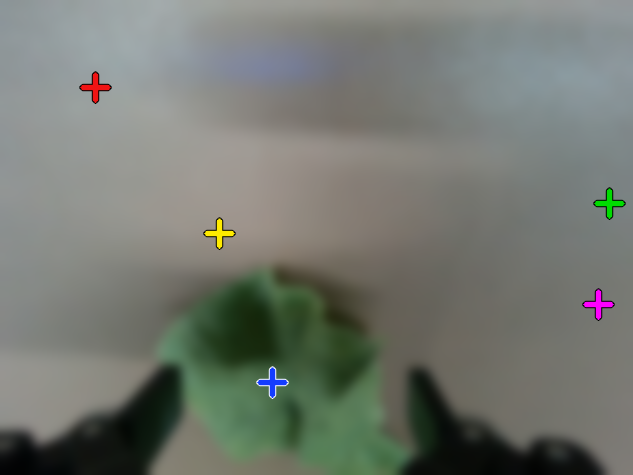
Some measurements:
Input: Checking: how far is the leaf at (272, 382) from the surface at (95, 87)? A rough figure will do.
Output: 13 cm
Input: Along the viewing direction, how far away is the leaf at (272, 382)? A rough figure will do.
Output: 16 cm
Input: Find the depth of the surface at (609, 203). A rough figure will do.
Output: 15 cm
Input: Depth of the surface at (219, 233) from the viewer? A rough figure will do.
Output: 15 cm
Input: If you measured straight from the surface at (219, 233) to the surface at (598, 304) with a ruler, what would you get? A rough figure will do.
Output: 17 cm
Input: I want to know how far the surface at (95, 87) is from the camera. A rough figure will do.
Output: 12 cm
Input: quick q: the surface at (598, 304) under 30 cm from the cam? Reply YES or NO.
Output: YES
